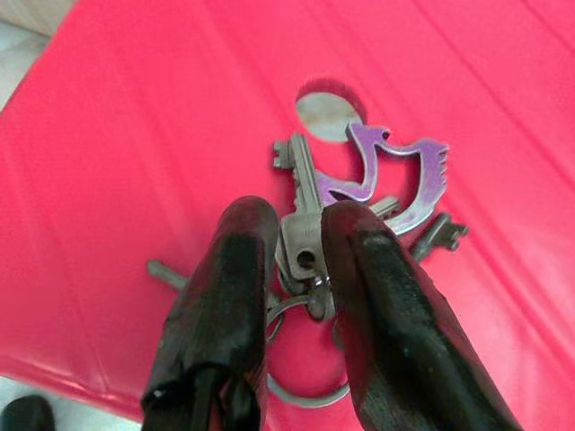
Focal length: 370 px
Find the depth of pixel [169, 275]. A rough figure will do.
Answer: 12 centimetres
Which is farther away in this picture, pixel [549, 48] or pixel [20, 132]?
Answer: pixel [549, 48]
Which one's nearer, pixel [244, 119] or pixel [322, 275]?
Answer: pixel [322, 275]
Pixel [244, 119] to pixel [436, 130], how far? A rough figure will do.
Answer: 8 centimetres
